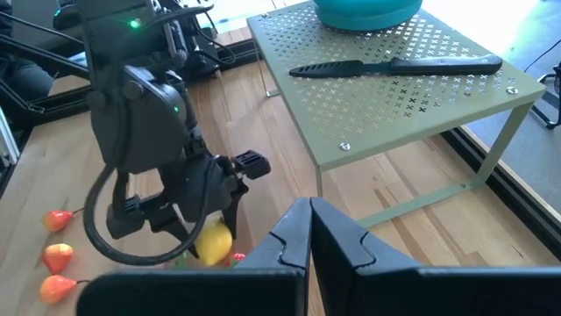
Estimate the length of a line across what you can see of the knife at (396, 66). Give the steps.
Real size ≈ 21.4 cm
Edges: (292, 69), (501, 64)
Size in pixels = √((501 - 292)² + (69 - 64)²) = 209 px
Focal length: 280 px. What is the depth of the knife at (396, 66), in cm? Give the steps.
Distance = focal length · real size / size in pixels = 280 · 21.4 / 209 = 28.7 cm
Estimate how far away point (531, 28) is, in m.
1.98
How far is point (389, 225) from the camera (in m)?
0.36
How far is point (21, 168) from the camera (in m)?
0.52
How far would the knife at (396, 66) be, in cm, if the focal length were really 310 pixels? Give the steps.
Distance = focal length · real size / size in pixels = 310 · 21.4 / 209 = 31.7 cm
